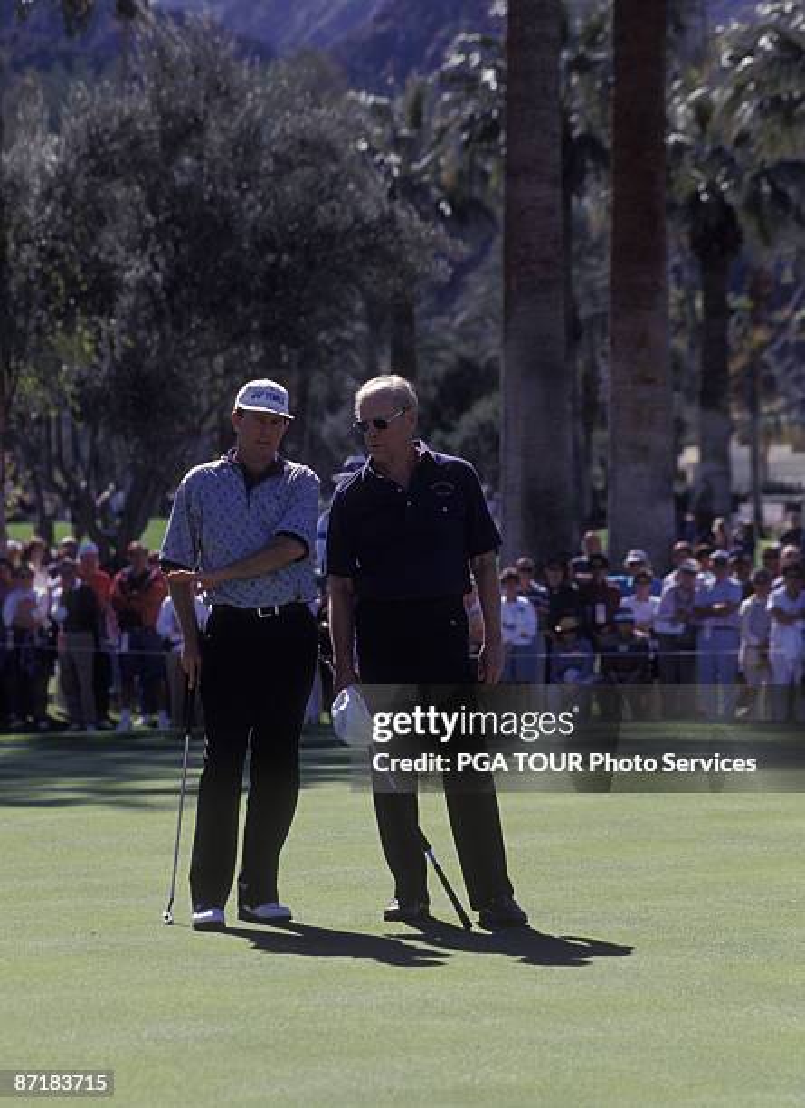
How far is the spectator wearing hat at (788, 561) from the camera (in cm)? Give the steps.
Endpoints: (800, 548), (775, 586)
Physical size: about 41.7 cm
Apparent size = sqrt((800 - 775)^2 + (586 - 548)^2) = 45 px
Focal length: about 2730 px
Distance = focal length * physical size / apparent size = 2730 * 41.7 / 45 = 2529.8 cm
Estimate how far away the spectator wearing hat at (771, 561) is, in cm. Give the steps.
Endpoints: (772, 544), (772, 584)
Physical size: about 37.0 cm
Apparent size = 584 - 544 = 40 px
Distance = focal length * physical size / apparent size = 2730 * 37.0 / 40 = 2525.2 cm
